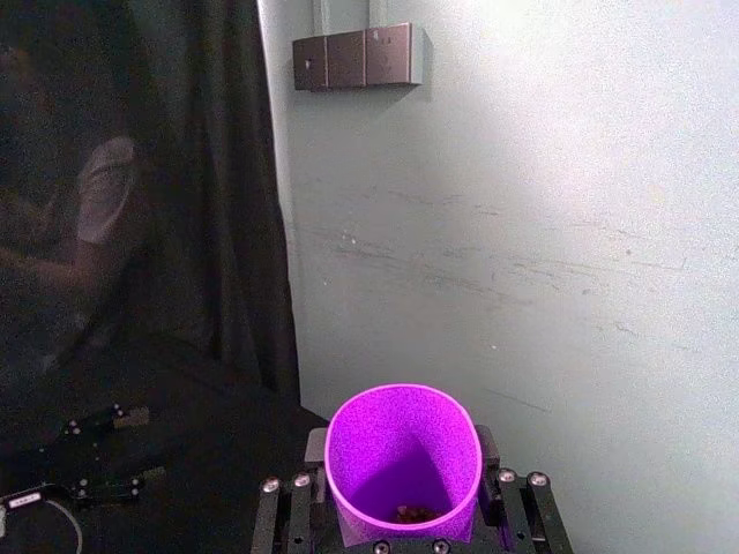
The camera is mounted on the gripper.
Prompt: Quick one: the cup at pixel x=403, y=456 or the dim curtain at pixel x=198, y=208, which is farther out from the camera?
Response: the dim curtain

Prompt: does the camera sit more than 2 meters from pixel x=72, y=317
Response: no

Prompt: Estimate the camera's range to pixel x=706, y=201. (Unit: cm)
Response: 55 centimeters

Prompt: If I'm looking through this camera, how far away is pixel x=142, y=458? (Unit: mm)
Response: 596 millimeters

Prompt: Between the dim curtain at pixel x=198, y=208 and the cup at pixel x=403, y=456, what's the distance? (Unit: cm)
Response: 86 centimeters

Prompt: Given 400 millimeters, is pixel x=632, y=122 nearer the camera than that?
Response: no

